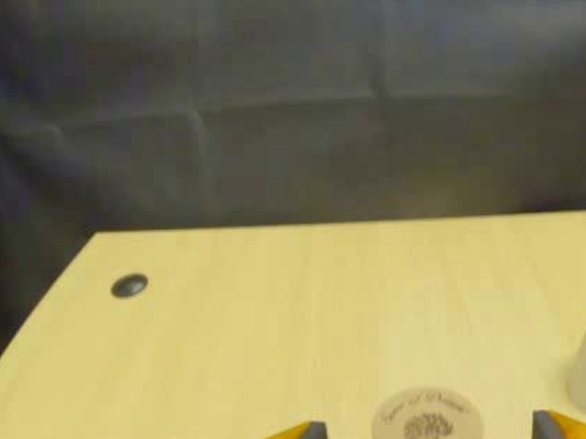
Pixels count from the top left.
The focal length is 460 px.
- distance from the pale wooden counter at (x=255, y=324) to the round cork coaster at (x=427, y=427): 24.7 cm
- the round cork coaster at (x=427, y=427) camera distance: 36.0 cm
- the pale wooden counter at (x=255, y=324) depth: 53.0 cm
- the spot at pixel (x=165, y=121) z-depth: 82.0 cm
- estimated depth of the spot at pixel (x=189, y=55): 76.3 cm
